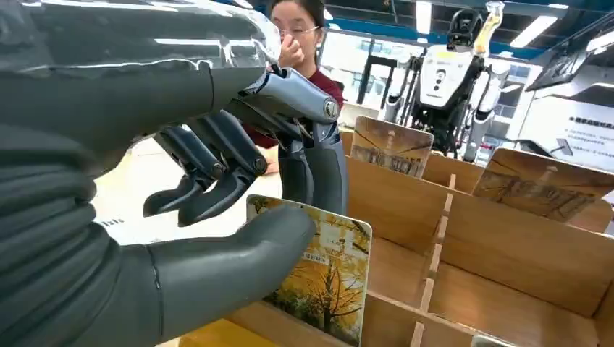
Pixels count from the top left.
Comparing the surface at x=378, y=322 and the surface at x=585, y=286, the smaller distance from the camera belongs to the surface at x=378, y=322.
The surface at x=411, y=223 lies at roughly 21.6cm from the camera.
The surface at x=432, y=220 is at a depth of 21.0cm.
